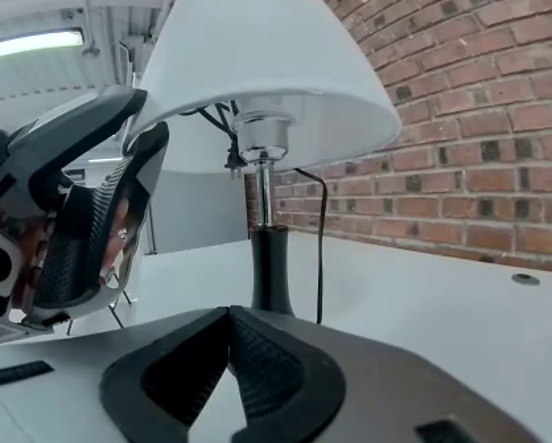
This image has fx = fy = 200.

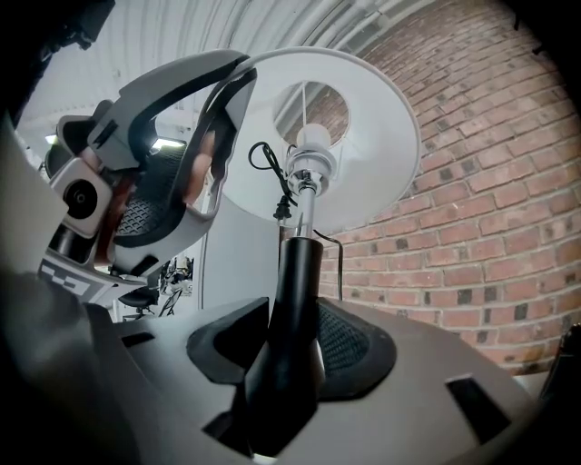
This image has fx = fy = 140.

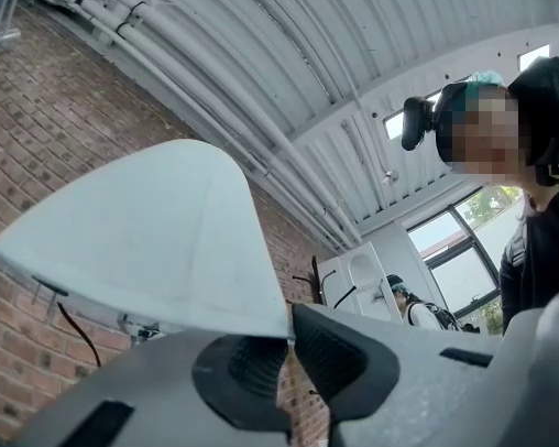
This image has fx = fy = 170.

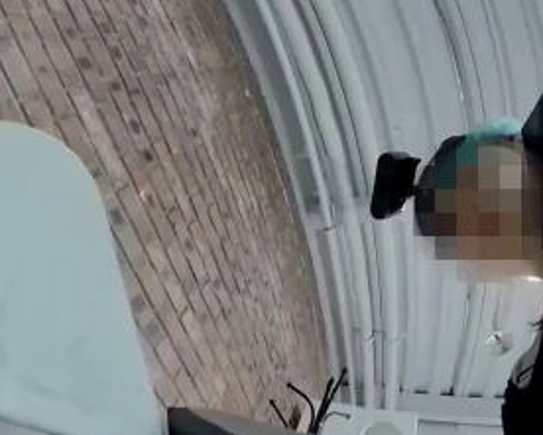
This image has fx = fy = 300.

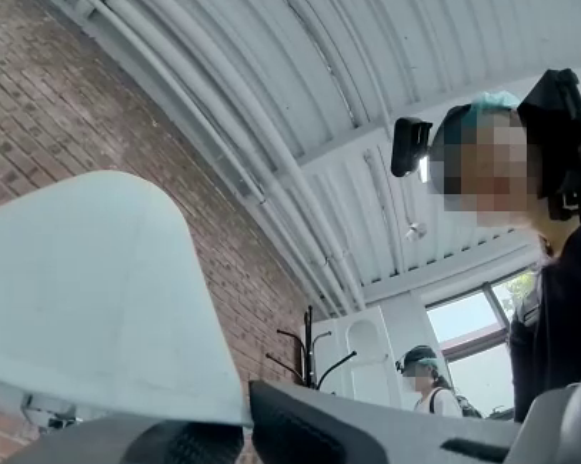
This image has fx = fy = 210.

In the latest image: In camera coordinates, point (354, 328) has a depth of 129.3 cm.
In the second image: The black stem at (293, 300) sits 9.5 cm from the camera.
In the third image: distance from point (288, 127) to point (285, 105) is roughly 21.3 cm
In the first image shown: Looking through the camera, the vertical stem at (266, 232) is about 16.7 cm away.
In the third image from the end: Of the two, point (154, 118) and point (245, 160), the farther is point (245, 160).
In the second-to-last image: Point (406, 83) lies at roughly 166.4 cm from the camera.
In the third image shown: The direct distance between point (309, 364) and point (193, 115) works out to 147.8 cm.
